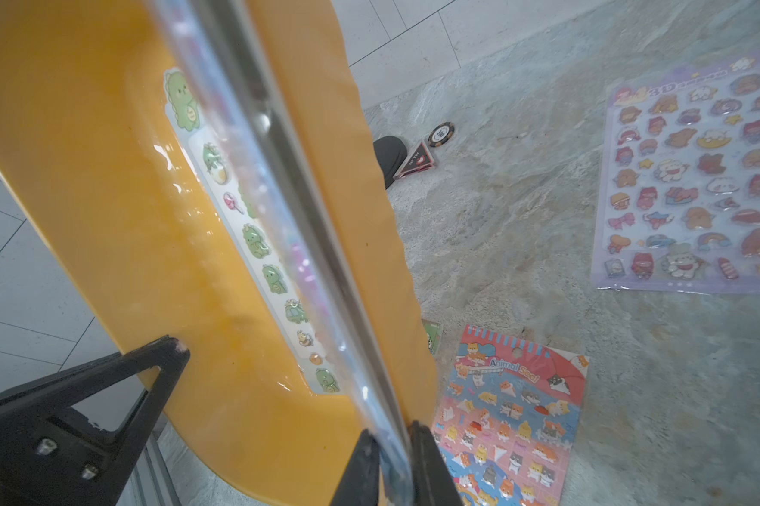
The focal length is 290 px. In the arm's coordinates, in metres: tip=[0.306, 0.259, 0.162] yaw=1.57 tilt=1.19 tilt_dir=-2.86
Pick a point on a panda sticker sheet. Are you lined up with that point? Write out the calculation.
Panda sticker sheet: at (697, 226)
Where the gripper would land, going straight down: (525, 471)
Error right in the image ~ 0.147 m
Error up in the image ~ 0.125 m
Image right, in the arm's axes = (cos(yaw), sin(yaw)) = (cos(1.57), sin(1.57)) = (0.001, 1.000)
Image up, in the arm's axes = (-sin(yaw), cos(yaw)) = (-1.000, 0.001)
Move = error right * image right + error up * image up = 0.147 * (0.001, 1.000) + 0.125 * (-1.000, 0.001) = (-0.125, 0.147) m
New position = tip + move = (0.306, 0.259) + (-0.125, 0.147) = (0.181, 0.406) m
Length of the move = sqrt((-0.125)**2 + 0.147**2) = 0.193 m
Lined up (within 0.02 m)? 0.193 >= 0.02, so no
